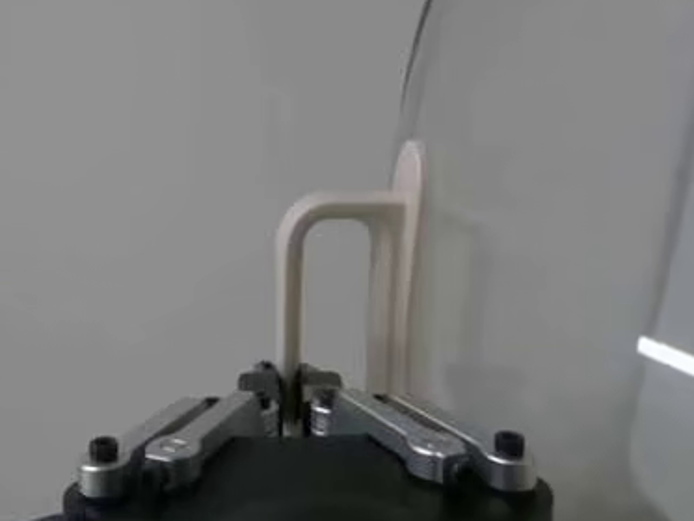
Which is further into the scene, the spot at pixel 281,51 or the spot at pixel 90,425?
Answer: The spot at pixel 90,425, I'd say.
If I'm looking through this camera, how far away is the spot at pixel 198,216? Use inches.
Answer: Somewhere near 22.6 inches.
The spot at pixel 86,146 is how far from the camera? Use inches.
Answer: It's roughly 21.6 inches from the lens.
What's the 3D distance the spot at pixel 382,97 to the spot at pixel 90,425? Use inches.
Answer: Around 17.6 inches.
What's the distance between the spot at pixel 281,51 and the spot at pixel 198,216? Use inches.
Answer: Approximately 6.8 inches.
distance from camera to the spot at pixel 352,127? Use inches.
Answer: The camera is 22.1 inches from the spot at pixel 352,127.
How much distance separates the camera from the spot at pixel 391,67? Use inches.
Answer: Roughly 21.6 inches from the viewpoint.
